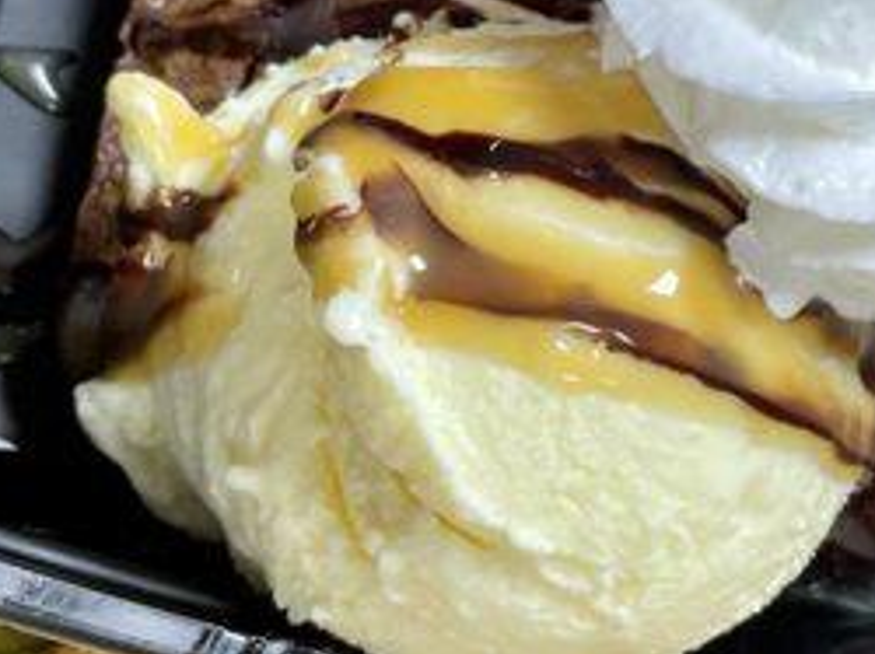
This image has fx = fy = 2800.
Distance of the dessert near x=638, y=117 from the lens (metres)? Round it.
approx. 0.29 m
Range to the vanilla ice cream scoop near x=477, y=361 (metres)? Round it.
approx. 0.27 m
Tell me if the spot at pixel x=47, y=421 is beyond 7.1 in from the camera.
yes
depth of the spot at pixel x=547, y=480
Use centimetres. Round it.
approx. 27 cm
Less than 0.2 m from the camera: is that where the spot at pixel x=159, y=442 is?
no
